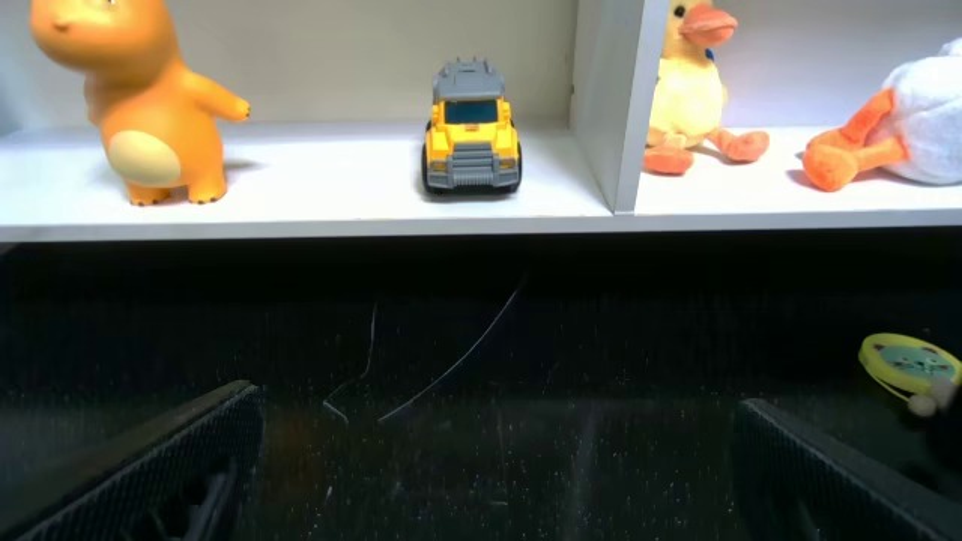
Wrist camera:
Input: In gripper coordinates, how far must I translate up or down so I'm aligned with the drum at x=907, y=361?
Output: The up/down move of the end effector in its own frame that lines it up with the drum at x=907, y=361 is 4.0 inches down.
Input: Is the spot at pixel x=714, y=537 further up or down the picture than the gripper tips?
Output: In the picture, the spot at pixel x=714, y=537 appears further down.
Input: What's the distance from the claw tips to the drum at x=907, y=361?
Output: The drum at x=907, y=361 lies roughly 12.7 inches from the fingertips.
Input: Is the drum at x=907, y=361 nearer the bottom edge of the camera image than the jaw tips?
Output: No.
